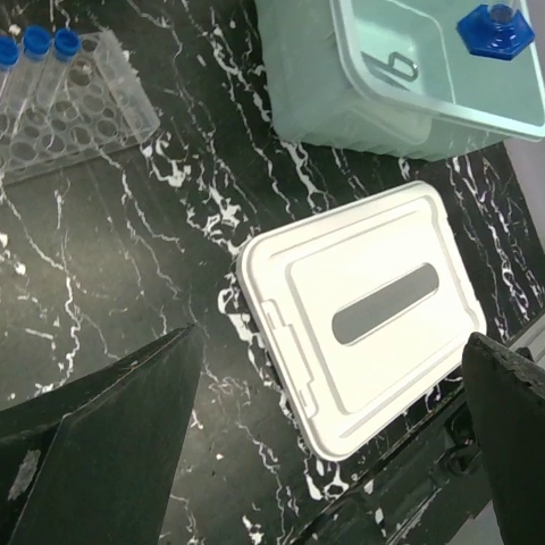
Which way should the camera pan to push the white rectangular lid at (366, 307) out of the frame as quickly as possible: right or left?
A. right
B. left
B
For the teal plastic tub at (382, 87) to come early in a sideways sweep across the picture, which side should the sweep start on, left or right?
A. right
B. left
A
